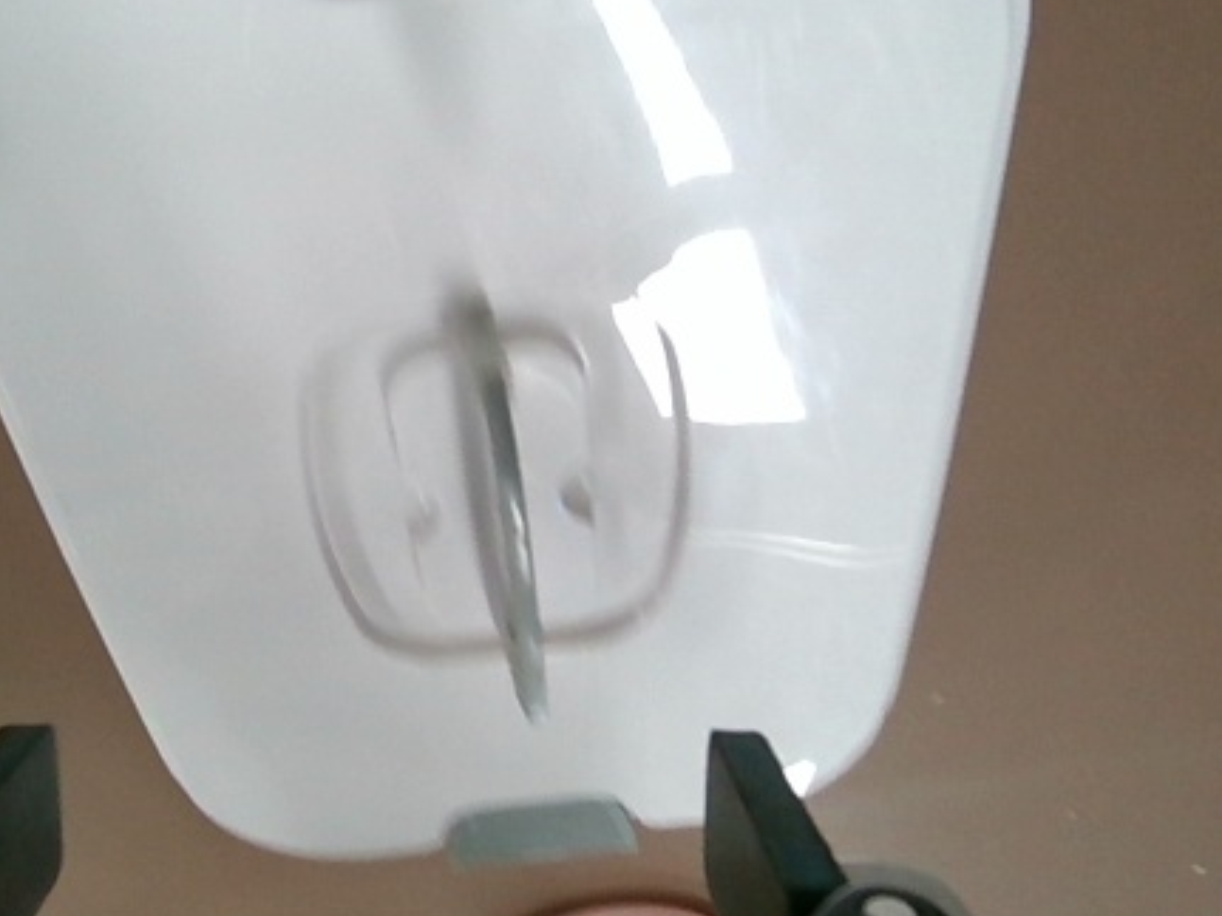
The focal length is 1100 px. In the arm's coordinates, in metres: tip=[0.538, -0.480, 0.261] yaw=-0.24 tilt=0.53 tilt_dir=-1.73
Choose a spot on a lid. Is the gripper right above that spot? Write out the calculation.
Lid: pixel (188, 137)
Where the gripper would land: (379, 361)
Error right in the image ≈ -0.035 m
Error up in the image ≈ 0.058 m
Image right, in the arm's axes = (cos(yaw), sin(yaw)) = (cos(-0.24), sin(-0.24)) = (0.971, -0.238)
Image up, in the arm's axes = (-sin(yaw), cos(yaw)) = (0.238, 0.971)
Move = error right × image right + error up × image up = -0.035 × (0.971, -0.238) + 0.058 × (0.238, 0.971) = (-0.020, 0.065) m
New position = tip + move = (0.538, -0.480) + (-0.020, 0.065) = (0.518, -0.415) m
Length of the move = √((-0.020)² + 0.065²) = 0.068 m
Lined up (within 0.02 m)? 0.068 ≥ 0.02, so no
